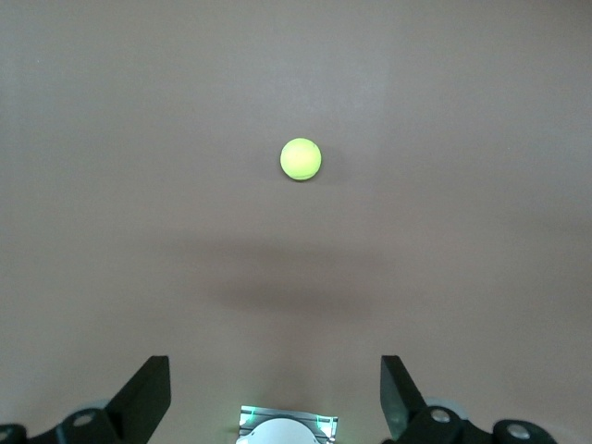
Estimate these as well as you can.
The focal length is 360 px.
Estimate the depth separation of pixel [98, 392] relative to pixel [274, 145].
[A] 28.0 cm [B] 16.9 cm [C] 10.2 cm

C

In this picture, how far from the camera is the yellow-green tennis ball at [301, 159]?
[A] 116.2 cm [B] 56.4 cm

B

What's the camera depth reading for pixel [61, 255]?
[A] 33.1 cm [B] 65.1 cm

B

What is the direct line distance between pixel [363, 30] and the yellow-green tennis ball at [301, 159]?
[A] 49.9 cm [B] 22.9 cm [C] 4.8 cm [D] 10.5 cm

B

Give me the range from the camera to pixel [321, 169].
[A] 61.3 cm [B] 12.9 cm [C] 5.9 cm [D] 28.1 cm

A

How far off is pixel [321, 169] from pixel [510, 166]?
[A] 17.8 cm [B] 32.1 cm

B

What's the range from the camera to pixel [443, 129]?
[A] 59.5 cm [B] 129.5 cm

A

